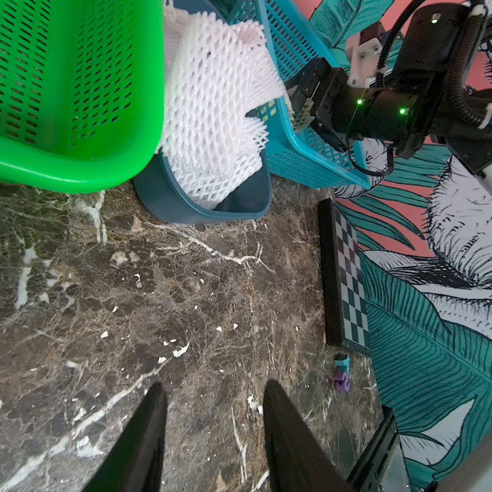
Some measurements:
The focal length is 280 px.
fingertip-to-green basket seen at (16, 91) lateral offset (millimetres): 148 to the left
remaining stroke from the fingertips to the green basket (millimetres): 169
